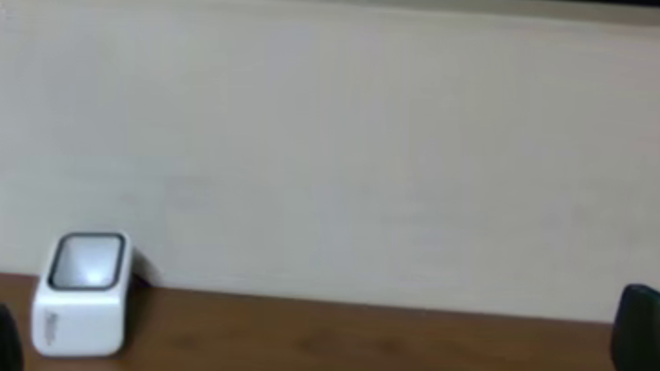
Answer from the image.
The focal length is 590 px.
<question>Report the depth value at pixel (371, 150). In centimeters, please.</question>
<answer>Pixel (371, 150) is at a depth of 68.3 centimeters.</answer>
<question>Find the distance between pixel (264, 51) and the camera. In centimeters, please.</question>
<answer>From the lens, pixel (264, 51) is about 64.1 centimeters away.</answer>
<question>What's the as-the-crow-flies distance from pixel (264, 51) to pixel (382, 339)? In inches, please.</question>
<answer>The vector from pixel (264, 51) to pixel (382, 339) has a length of 13.7 inches.</answer>
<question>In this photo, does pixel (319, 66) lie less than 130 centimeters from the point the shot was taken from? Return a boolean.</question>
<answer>True</answer>
